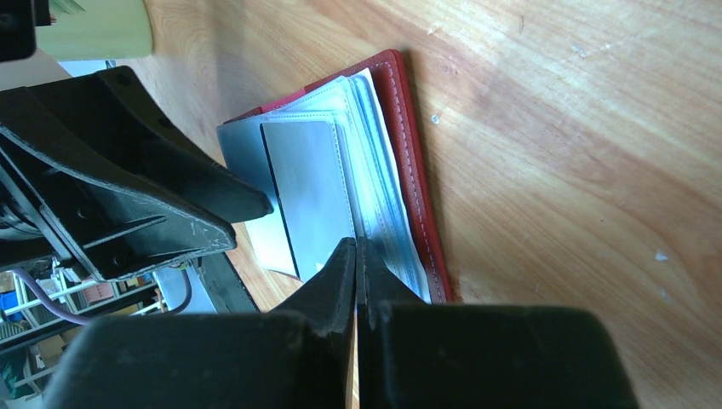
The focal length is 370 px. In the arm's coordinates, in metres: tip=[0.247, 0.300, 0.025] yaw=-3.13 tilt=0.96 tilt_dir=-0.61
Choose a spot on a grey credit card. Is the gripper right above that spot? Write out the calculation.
Grey credit card: pixel (301, 142)
Spot straight below the gripper: (375, 233)
Error right in the image ≈ -0.029 m
Error up in the image ≈ 0.037 m
Image right, in the arm's axes = (cos(yaw), sin(yaw)) = (cos(-3.13), sin(-3.13)) = (-1.000, -0.012)
Image up, in the arm's axes = (-sin(yaw), cos(yaw)) = (0.012, -1.000)
Move = error right * image right + error up * image up = -0.029 * (-1.000, -0.012) + 0.037 * (0.012, -1.000) = (0.029, -0.037) m
New position = tip + move = (0.247, 0.300) + (0.029, -0.037) = (0.276, 0.263) m
Distance to move = sqrt(0.029^2 + (-0.037)^2) = 0.047 m
Lined up (within 0.02 m)? 0.047 >= 0.02, so no
